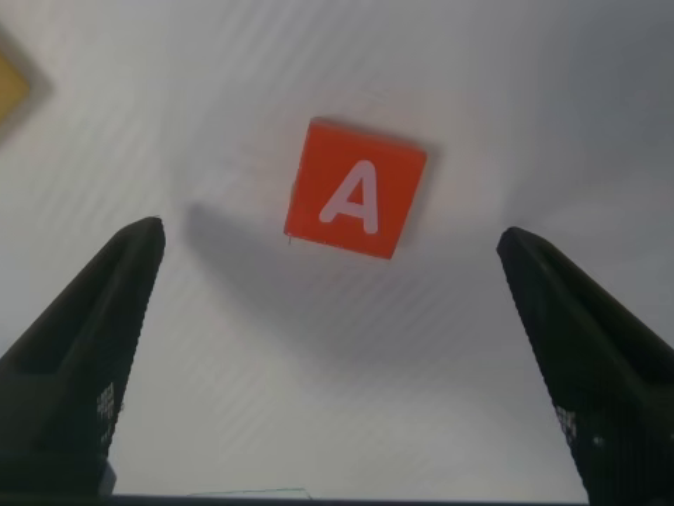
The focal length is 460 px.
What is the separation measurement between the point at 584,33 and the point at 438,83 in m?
0.037

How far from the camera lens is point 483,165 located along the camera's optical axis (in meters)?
0.131

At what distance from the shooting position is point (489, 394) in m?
0.161

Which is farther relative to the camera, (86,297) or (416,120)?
(416,120)

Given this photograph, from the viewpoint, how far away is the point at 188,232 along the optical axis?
5.32 inches

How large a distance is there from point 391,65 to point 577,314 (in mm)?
74

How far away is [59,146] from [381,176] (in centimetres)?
9.2

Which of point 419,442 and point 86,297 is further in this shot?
point 419,442

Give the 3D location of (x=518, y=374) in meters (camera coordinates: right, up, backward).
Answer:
(0.061, -0.041, -0.158)

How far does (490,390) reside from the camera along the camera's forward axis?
16.0 cm

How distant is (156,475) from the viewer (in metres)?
0.172

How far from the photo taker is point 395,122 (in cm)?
12.6

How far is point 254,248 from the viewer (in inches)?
5.42

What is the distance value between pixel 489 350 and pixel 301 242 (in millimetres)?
72

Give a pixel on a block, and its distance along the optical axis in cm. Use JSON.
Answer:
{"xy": [357, 190], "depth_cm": 11.6}

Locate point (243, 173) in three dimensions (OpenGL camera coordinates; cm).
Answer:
(-2.7, 2.3, -12.9)

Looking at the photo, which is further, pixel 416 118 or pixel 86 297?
pixel 416 118

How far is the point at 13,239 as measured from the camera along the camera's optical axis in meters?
0.134
